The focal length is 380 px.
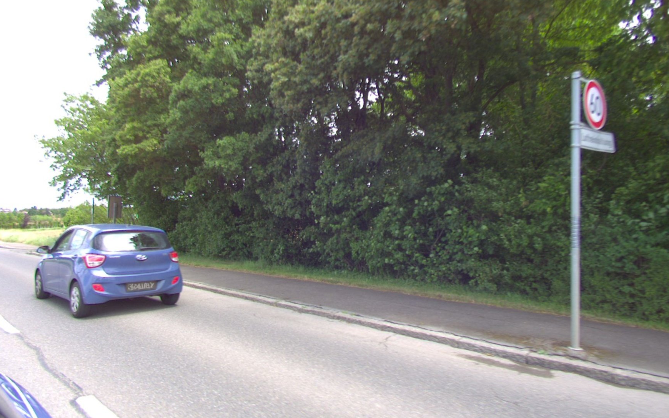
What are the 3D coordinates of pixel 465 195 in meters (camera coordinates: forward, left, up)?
(8.27, -2.82, 0.27)

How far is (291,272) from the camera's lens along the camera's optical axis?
36.3 ft

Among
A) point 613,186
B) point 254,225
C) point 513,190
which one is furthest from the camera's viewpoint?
point 254,225

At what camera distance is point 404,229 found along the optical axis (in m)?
9.32

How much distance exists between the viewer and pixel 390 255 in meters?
9.89

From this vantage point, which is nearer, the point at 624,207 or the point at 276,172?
the point at 624,207

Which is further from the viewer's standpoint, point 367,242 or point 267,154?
point 267,154

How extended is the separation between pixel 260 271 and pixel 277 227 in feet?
11.2

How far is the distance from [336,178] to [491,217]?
3967 millimetres

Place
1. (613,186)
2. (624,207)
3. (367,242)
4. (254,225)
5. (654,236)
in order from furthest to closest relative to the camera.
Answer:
(254,225), (367,242), (613,186), (624,207), (654,236)

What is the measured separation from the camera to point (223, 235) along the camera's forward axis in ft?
50.6

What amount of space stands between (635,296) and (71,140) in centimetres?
2810

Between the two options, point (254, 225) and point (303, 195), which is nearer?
point (303, 195)

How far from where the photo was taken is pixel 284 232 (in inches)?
546

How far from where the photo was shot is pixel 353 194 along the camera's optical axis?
10.2 metres

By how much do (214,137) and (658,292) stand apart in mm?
12608

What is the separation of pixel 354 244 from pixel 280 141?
166 inches

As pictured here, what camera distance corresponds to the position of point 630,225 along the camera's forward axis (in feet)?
21.7

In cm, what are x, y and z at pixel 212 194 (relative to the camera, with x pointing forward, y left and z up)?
(1551, 498, 59)

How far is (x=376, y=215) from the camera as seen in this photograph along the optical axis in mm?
11121

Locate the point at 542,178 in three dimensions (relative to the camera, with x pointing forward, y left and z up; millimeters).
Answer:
(8297, -4465, 633)

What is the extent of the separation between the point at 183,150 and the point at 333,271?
725 centimetres

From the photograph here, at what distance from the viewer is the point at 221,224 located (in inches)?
609
